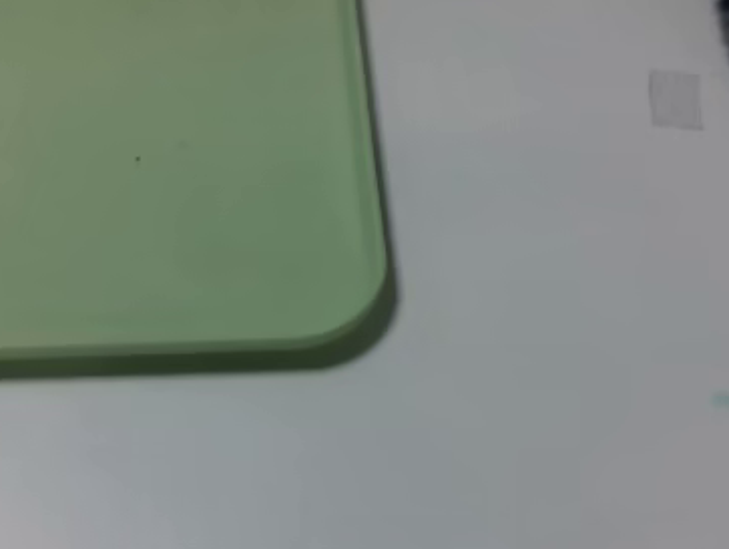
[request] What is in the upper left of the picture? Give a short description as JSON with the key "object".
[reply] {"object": "flat green panel or tray-like object"}
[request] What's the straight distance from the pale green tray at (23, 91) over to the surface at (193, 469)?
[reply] 0.15 m
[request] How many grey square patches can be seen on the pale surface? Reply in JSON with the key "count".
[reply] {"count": 1}
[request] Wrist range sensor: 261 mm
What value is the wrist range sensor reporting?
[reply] 261 mm
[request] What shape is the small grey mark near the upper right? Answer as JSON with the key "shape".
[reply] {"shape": "square"}
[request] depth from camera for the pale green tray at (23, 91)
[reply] 0.42 m
